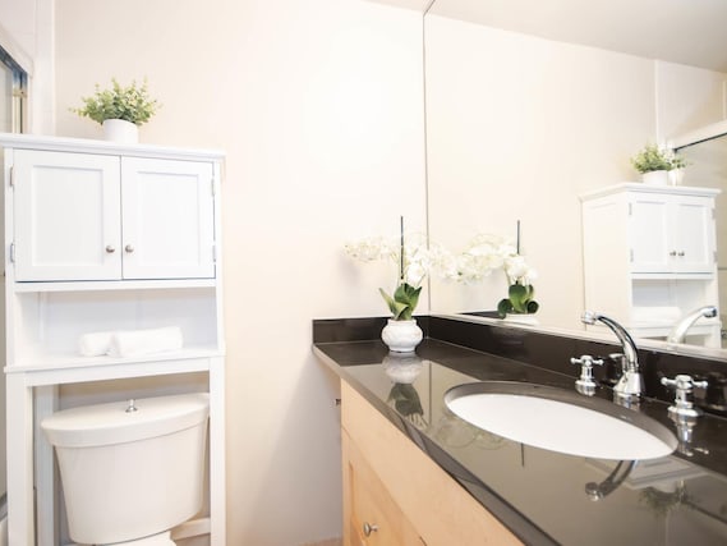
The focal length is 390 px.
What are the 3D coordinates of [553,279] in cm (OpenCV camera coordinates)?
(55, 2, 111)

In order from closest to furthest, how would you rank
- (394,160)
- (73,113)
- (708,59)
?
1. (708,59)
2. (73,113)
3. (394,160)

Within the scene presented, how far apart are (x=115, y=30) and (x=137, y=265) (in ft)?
2.92

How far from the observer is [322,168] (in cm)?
159

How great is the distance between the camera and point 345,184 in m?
1.62

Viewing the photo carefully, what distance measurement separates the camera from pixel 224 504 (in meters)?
1.25

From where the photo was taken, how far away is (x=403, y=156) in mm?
1706

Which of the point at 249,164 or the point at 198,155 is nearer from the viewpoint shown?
the point at 198,155

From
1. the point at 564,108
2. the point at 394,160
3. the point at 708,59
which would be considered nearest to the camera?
the point at 708,59

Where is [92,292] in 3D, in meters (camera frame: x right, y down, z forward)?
(-0.94, 0.07, 1.32)

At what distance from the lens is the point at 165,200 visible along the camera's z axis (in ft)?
4.01

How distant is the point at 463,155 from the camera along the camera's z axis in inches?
60.9

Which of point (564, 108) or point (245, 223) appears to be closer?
point (564, 108)

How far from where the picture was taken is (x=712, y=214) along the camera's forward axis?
696mm

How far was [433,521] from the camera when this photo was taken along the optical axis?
0.63 m

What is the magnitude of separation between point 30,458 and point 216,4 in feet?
5.45

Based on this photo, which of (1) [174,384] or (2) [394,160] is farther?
(2) [394,160]

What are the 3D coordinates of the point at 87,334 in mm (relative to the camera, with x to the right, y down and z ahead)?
(-885, 196, 1227)

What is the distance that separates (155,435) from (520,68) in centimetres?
162

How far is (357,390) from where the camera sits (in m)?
1.02

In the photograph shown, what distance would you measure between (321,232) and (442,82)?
821 millimetres

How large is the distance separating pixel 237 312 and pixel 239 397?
32 cm

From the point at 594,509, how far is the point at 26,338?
149 cm
